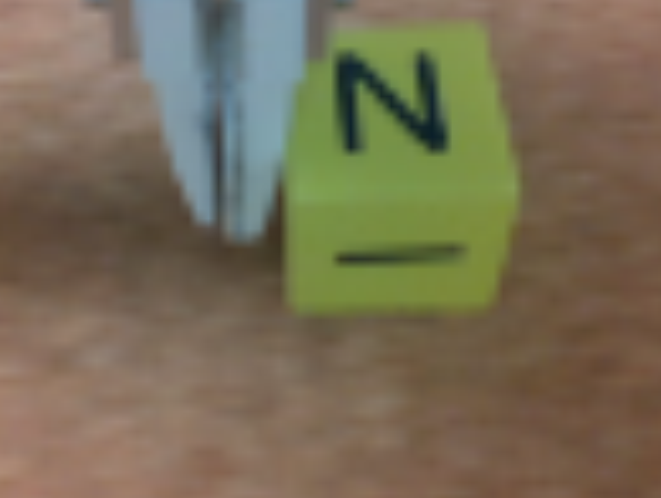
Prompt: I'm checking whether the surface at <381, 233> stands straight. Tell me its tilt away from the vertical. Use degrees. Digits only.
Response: 8

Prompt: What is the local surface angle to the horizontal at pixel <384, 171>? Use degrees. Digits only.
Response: 40

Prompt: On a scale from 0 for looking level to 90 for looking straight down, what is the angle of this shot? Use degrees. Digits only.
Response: 59

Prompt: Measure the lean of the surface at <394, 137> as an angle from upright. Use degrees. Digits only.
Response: 41

